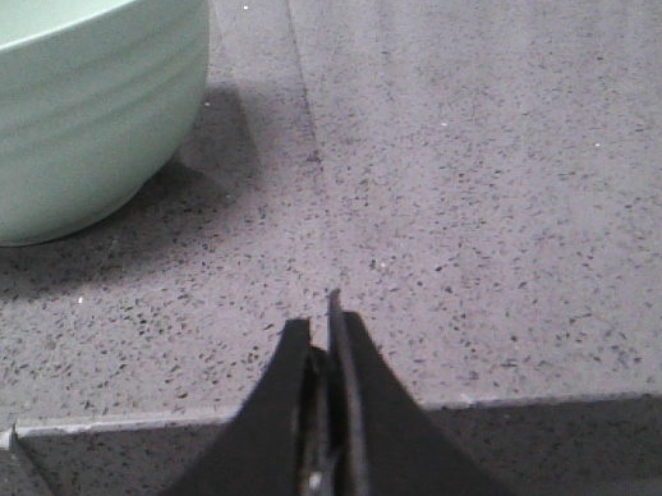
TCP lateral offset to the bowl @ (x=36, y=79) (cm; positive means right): -9.2
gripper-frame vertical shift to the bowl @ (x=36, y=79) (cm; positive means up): 3.3
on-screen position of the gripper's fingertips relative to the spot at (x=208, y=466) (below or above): above
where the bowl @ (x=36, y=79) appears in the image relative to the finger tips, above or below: above
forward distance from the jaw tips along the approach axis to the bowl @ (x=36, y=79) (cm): 10.3
